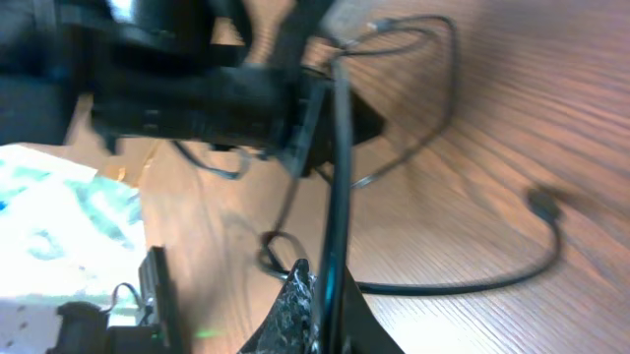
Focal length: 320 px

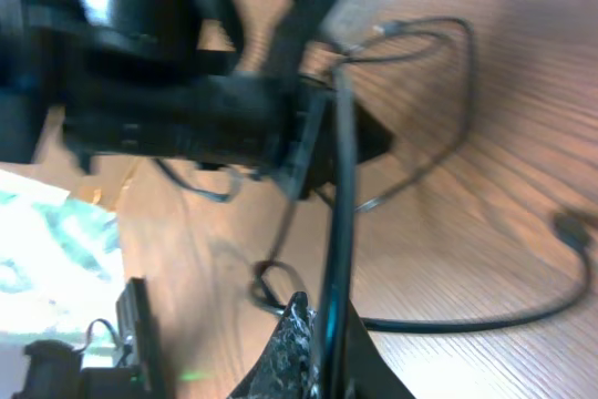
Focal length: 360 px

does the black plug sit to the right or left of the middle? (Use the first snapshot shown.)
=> right
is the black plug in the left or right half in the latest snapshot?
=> right
